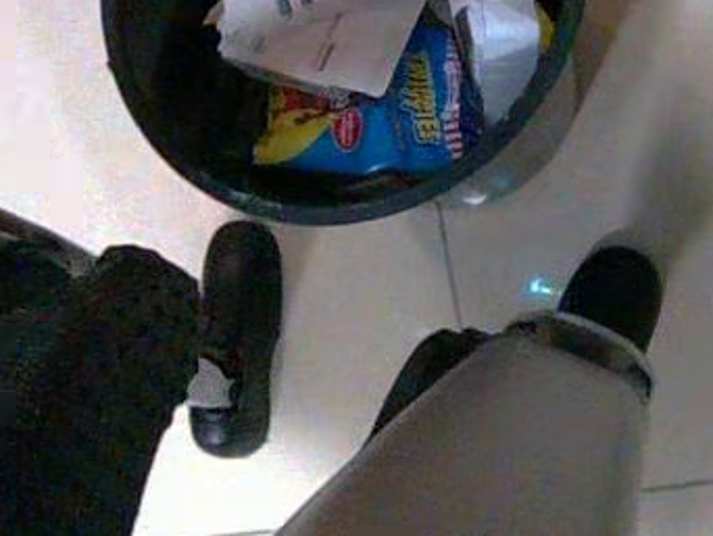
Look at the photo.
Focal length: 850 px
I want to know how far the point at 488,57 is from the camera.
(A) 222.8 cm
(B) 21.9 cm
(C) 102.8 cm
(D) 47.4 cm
(D) 47.4 cm
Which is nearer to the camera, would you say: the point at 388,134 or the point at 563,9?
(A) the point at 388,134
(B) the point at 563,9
(B) the point at 563,9
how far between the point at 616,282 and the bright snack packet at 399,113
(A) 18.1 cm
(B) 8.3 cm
(A) 18.1 cm
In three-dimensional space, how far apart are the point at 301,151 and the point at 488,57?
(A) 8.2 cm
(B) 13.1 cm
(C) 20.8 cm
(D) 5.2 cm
(B) 13.1 cm
